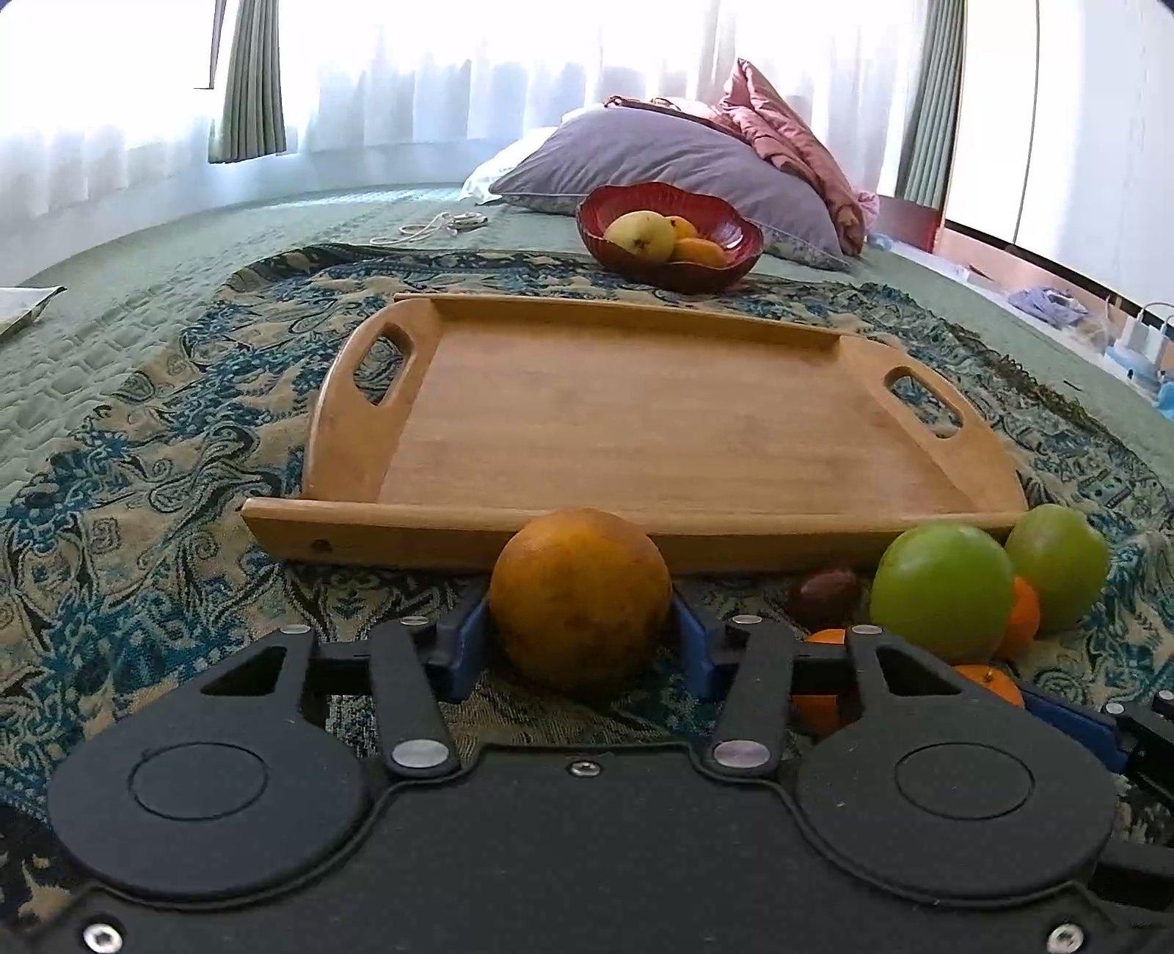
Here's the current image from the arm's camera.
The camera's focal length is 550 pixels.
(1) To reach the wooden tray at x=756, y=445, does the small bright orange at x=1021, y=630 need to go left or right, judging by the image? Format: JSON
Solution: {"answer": "left"}
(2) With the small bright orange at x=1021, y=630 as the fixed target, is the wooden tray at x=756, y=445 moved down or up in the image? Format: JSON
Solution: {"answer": "down"}
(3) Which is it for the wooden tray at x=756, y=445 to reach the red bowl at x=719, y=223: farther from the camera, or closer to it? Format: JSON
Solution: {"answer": "farther"}
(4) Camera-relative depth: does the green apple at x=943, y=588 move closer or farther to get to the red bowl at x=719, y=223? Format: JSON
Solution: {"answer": "farther"}
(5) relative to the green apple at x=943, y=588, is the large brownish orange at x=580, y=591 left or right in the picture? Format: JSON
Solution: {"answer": "left"}
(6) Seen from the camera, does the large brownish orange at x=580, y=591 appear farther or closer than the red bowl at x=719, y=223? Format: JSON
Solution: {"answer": "closer"}
